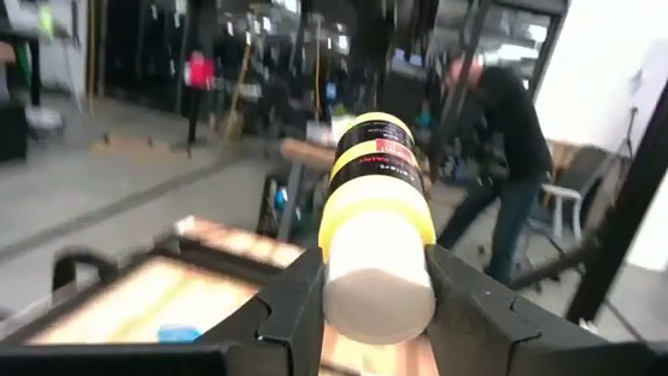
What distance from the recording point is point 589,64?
391.5 cm

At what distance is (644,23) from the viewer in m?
3.750

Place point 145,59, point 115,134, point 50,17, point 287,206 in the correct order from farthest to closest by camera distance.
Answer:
1. point 145,59
2. point 115,134
3. point 50,17
4. point 287,206

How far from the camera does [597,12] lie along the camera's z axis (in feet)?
12.503

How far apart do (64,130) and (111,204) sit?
232.8cm

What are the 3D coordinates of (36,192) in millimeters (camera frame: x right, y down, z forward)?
(-2258, 33, 2970)

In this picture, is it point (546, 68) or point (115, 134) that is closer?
point (546, 68)

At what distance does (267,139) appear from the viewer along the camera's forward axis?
5.459m

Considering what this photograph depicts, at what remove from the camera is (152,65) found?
18.131ft

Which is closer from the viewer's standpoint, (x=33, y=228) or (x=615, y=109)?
(x=33, y=228)

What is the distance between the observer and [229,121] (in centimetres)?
544.3

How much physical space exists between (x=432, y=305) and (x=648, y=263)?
508.3 cm

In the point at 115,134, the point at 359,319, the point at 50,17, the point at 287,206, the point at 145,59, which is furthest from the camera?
the point at 145,59

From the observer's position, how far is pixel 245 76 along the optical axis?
16.956 ft

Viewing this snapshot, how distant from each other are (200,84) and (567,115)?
4.257 metres

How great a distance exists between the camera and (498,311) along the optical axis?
0.067 meters

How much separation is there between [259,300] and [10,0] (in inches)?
196.83

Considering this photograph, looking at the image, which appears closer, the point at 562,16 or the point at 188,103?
the point at 562,16

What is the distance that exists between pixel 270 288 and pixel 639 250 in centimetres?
501.6

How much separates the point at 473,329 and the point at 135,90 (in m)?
6.420

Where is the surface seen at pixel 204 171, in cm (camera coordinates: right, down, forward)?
(-142.7, -17.7, 432.6)

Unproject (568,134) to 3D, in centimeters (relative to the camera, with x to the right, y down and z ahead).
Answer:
(250.4, -57.3, 411.8)

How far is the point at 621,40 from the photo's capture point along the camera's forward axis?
150.83 inches
